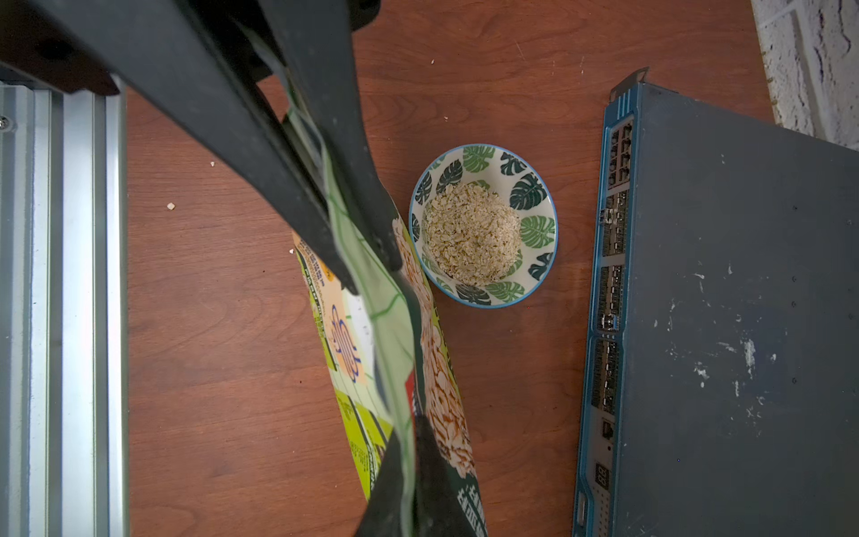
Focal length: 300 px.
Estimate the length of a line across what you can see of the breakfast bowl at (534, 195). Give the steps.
True size ≈ 12.5 cm
Edges: (456, 148), (512, 304)
Apparent size = sqrt((512 - 456)^2 + (304 - 148)^2) = 166 px
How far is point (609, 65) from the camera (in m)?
0.342
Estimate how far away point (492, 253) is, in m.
0.266
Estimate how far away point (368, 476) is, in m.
0.118
